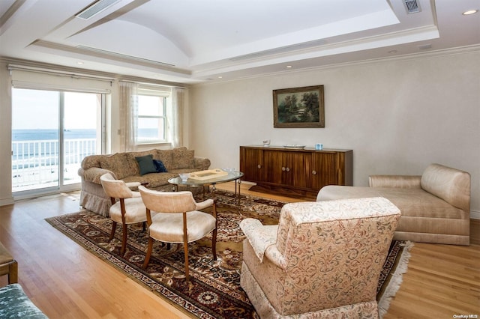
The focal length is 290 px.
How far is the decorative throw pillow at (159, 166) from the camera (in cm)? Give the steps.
Opposite edges: (152, 159), (167, 172)
Real size: about 36.6 cm
Size in pixels = sqrt((167 - 152)^2 + (172 - 159)^2) = 20 px
Depth = focal length * real size / size in pixels = 290 * 36.6 / 20 = 530.7 cm
